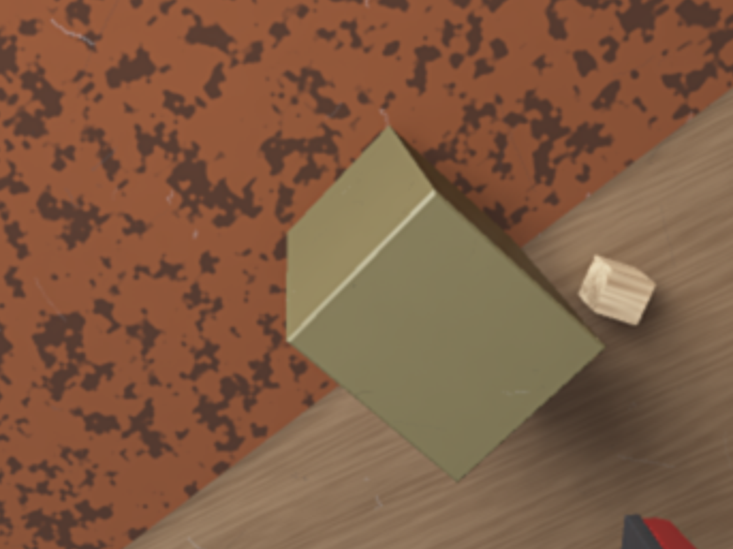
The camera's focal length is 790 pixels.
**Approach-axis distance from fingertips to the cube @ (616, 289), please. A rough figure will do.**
17 cm in the pointing direction.

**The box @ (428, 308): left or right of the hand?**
Right!

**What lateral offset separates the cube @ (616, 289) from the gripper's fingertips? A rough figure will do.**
Probably 12 cm right.

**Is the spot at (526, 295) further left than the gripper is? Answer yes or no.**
No

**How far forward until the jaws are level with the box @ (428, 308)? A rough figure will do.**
The box @ (428, 308): 10 cm.

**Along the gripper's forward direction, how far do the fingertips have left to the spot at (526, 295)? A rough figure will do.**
About 10 cm along the axis.

